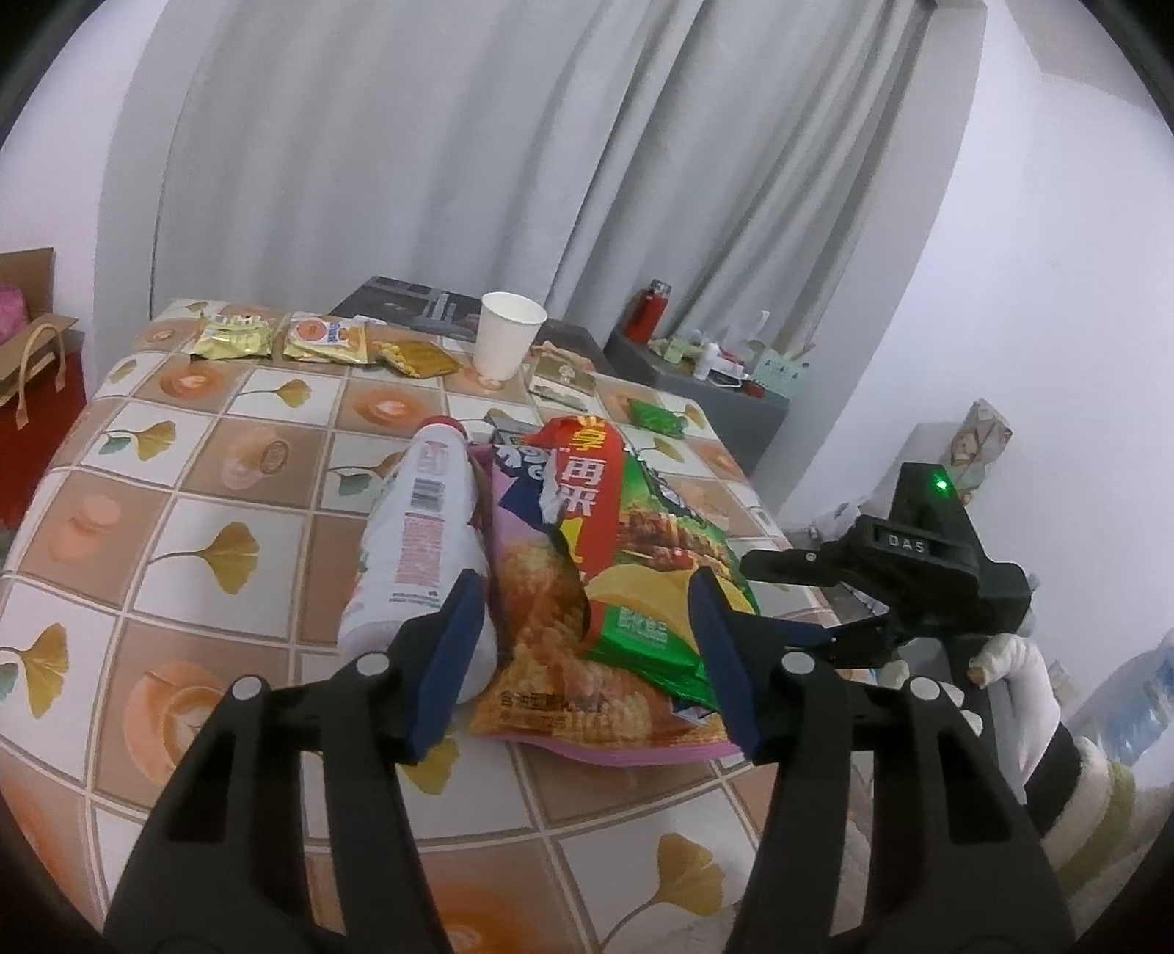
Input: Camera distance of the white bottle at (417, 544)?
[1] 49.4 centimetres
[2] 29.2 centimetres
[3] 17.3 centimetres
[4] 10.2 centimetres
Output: 3
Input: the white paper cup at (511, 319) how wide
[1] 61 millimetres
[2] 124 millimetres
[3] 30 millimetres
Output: 1
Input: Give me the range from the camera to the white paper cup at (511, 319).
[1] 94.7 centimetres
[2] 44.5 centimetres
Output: 2
